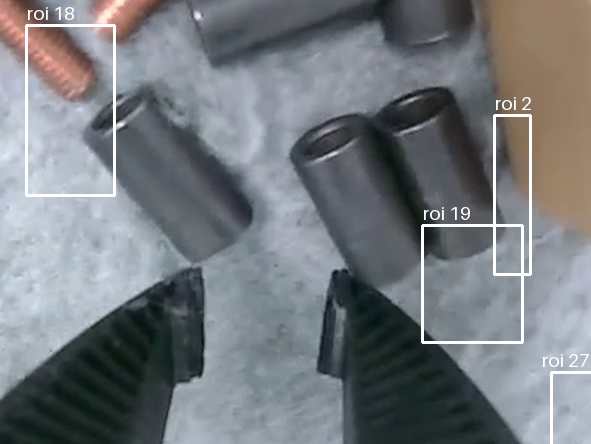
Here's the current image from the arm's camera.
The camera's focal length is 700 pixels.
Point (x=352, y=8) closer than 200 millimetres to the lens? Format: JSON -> {"estimate": true}
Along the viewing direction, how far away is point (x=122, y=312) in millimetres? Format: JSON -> {"estimate_mm": 114}
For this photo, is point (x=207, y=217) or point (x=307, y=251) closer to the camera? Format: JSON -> {"estimate": "point (x=207, y=217)"}
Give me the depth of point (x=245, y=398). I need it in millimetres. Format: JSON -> {"estimate_mm": 166}
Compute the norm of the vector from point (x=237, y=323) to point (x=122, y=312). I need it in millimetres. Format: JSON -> {"estimate_mm": 48}
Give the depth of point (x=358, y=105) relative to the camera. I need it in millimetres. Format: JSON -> {"estimate_mm": 148}
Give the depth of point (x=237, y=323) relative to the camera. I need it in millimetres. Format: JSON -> {"estimate_mm": 159}
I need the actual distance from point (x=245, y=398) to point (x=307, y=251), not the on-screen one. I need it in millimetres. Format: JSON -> {"estimate_mm": 38}
